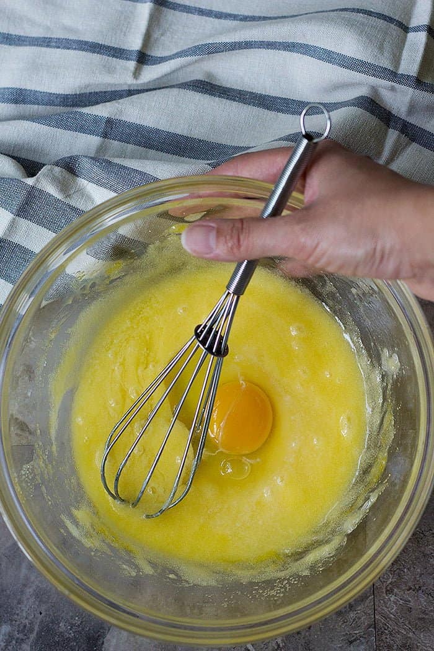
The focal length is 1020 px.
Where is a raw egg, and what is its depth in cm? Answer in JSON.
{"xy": [240, 418], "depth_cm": 61.1}
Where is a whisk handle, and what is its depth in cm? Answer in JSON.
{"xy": [281, 194], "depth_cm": 52.6}
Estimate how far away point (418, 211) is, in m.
0.552
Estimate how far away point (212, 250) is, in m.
0.538
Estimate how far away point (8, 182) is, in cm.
62.9
